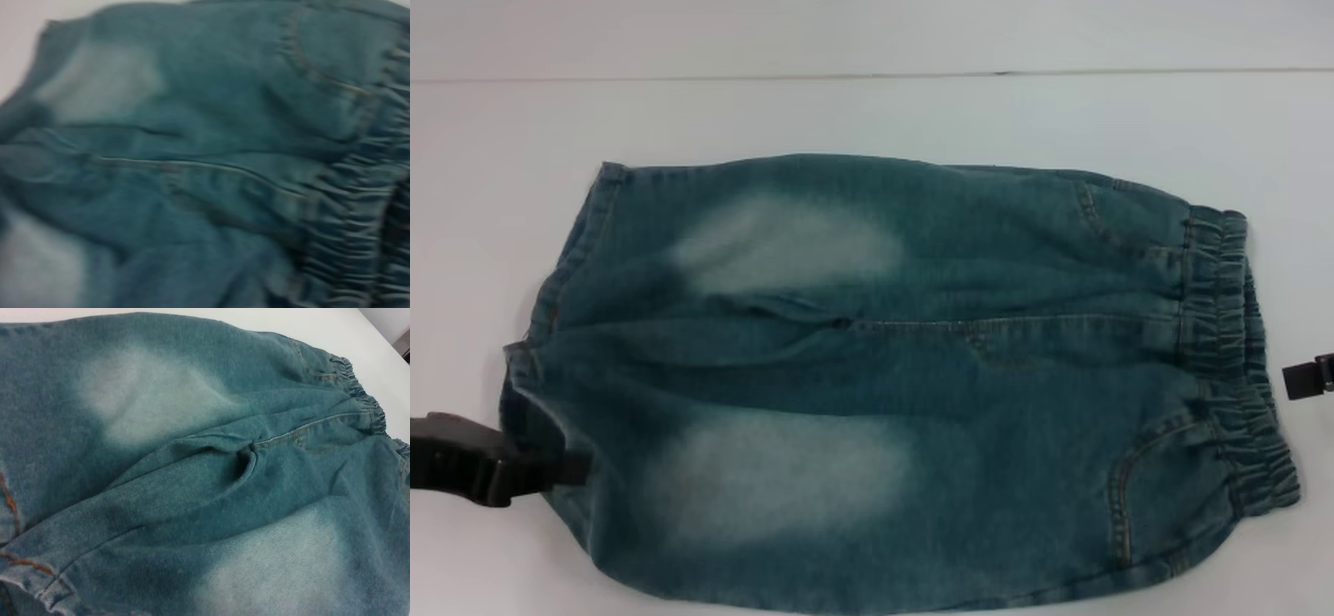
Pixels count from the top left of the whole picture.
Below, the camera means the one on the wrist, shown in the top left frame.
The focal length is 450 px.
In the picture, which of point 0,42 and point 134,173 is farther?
point 0,42

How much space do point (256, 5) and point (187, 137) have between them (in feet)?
0.373

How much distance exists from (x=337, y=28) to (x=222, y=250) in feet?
0.552

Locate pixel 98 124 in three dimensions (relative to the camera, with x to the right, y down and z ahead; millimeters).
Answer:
(-99, -28, 431)

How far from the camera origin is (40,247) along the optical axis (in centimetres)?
43.7

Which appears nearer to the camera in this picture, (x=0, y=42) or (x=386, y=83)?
(x=386, y=83)

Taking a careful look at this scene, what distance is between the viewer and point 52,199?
450 millimetres

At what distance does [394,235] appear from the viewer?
0.256 m

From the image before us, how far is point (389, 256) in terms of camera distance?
25.6 cm

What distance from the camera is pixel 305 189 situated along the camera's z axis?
0.913 ft

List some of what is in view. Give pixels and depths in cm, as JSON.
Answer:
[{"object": "waistband", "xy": [384, 191], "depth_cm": 25.0}]

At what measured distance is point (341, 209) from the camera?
26.2 cm

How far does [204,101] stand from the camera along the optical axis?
0.368 meters

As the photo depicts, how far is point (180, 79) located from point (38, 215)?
0.636ft

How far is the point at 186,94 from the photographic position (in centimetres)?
38.7

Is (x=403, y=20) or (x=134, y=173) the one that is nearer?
(x=403, y=20)

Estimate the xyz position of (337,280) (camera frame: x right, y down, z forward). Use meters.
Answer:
(0.076, 0.072, 0.260)

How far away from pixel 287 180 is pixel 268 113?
5.6cm
